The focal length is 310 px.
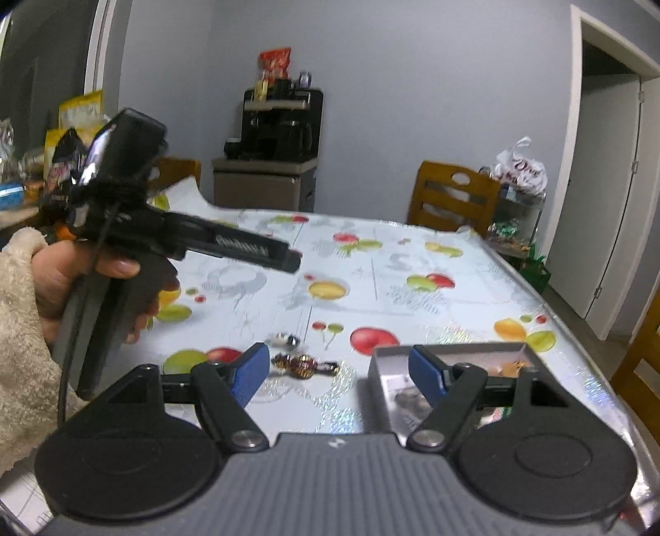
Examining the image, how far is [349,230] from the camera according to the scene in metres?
0.708

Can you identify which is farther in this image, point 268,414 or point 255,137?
point 255,137

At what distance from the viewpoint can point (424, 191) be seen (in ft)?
4.696

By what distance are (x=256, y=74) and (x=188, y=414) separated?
1610 mm

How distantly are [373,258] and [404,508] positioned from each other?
546 mm

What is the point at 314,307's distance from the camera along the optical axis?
16.34 inches

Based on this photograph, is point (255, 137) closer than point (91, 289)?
No

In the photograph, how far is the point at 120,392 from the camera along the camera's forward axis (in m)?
0.066

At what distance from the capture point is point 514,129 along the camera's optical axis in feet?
4.031

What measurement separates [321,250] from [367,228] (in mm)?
188

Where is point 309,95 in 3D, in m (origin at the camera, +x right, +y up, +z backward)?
(-0.124, 0.863, -1.272)

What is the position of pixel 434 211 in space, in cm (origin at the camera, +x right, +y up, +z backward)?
(49.3, 33.1, -146.2)

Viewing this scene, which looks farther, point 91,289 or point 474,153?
point 474,153

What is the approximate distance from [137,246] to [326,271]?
36.6 centimetres

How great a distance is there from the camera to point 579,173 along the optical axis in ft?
6.301

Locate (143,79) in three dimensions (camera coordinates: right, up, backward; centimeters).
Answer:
(-84.2, 86.6, -93.1)

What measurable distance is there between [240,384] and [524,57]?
181.0 cm

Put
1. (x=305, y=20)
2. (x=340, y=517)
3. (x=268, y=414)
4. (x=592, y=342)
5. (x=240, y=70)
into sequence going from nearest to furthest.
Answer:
(x=340, y=517) < (x=268, y=414) < (x=305, y=20) < (x=240, y=70) < (x=592, y=342)

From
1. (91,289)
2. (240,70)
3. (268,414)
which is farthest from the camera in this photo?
(240,70)

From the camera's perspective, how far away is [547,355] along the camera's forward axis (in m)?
0.332

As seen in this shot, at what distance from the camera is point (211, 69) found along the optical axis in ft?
4.224

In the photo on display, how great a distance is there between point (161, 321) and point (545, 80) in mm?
1861

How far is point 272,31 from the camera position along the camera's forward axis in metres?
1.186
